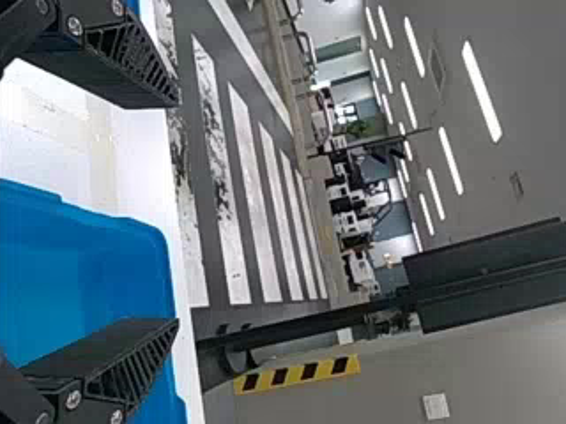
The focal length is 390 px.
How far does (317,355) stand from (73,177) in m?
2.305

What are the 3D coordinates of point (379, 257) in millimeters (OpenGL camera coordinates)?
(1907, -890, -7443)

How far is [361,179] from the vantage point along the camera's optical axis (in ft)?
24.638

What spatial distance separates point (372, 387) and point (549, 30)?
296.9 cm

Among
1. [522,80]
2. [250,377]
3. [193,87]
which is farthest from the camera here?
[522,80]

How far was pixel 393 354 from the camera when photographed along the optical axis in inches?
86.18

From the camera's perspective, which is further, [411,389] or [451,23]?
[451,23]

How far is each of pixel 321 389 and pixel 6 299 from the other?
218.9cm

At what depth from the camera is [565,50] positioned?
265.3 cm

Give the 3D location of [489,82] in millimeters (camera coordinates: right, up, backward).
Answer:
(2334, 1477, -4134)

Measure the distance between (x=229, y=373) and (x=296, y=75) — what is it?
6.099m

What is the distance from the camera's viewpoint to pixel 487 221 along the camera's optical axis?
209.84 inches

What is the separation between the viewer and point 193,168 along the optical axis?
2.679 m

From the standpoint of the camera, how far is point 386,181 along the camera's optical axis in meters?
7.486

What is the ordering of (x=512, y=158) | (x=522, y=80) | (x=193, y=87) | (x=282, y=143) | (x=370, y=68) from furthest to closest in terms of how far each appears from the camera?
1. (x=370, y=68)
2. (x=282, y=143)
3. (x=512, y=158)
4. (x=522, y=80)
5. (x=193, y=87)

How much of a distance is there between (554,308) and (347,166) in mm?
5557

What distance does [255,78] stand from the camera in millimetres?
5288

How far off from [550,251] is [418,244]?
19.731 feet

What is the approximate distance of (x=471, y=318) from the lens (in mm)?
1571

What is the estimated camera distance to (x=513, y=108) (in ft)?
12.133

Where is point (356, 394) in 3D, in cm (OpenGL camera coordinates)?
(43.0, -106.8, -220.5)

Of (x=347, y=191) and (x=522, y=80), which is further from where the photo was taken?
(x=347, y=191)

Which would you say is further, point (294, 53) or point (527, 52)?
point (294, 53)
